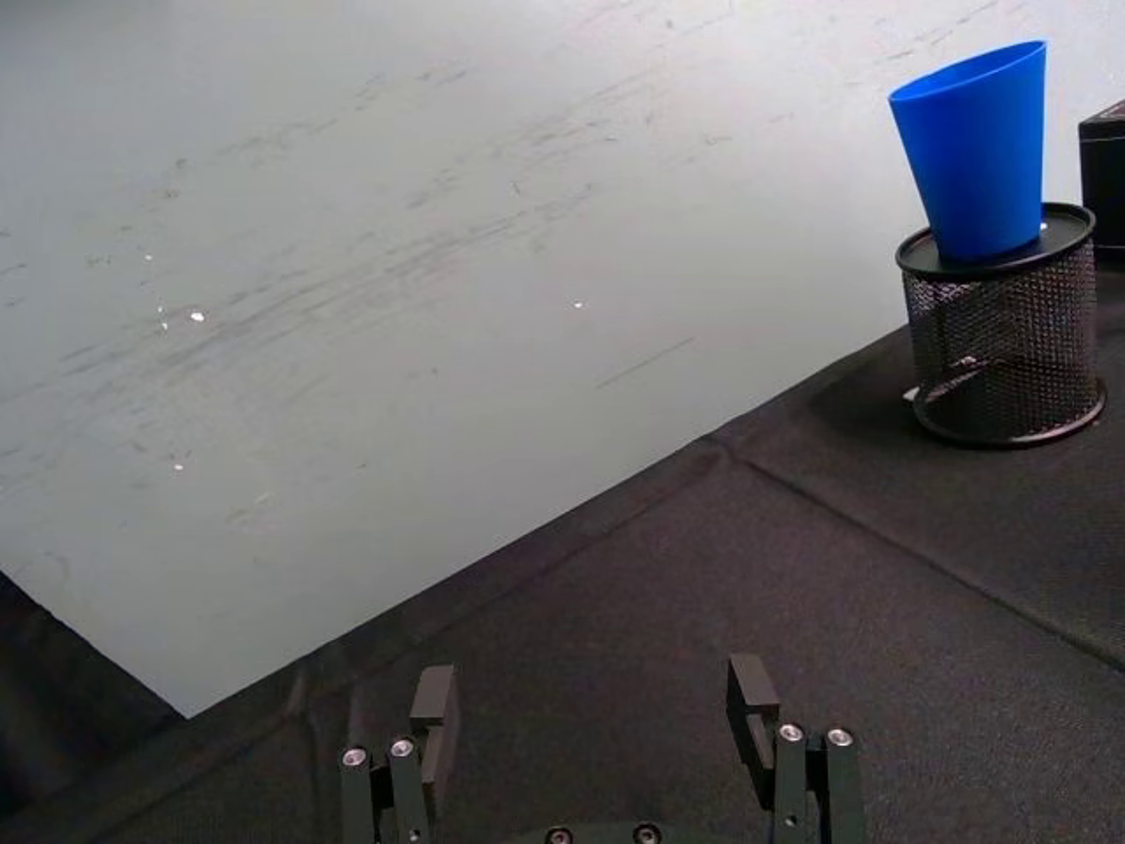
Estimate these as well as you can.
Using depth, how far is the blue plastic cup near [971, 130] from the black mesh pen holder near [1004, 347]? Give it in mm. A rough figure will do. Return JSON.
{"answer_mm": 104}

